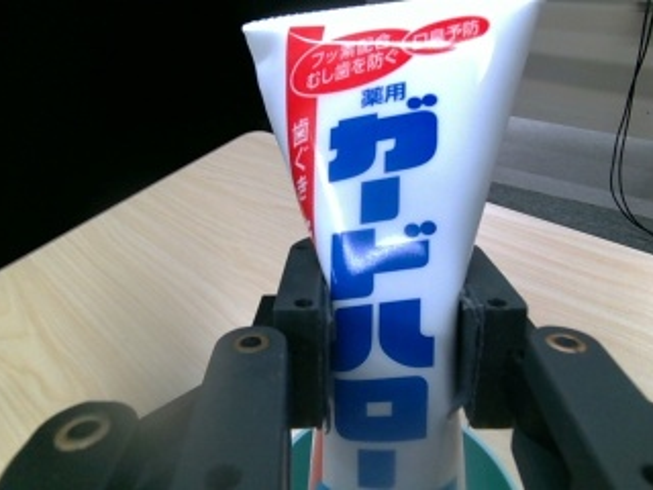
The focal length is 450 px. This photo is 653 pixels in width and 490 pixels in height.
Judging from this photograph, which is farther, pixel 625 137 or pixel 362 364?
pixel 625 137

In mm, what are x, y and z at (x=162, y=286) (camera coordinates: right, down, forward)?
(-140, 36, 385)

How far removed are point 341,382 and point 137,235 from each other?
41.5cm

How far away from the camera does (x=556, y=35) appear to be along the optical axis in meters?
1.14

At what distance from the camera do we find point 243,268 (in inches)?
15.25

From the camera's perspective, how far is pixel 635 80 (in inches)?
41.98

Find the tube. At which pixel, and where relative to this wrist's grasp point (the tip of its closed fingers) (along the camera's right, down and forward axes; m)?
[390, 235], offset (-0.002, -0.008, -0.036)

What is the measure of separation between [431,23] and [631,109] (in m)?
1.36

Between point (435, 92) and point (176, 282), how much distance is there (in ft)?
1.16

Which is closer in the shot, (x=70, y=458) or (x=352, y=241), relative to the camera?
(x=70, y=458)

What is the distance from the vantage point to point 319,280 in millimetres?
82

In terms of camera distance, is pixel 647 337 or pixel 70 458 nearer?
pixel 70 458

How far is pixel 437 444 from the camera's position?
84 mm

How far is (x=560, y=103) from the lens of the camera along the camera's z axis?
1237mm

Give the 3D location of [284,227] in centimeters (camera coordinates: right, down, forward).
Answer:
(-3.9, -1.6, 42.4)

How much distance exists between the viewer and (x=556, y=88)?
4.009 feet

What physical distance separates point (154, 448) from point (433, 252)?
52 mm

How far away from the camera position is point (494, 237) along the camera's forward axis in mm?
370
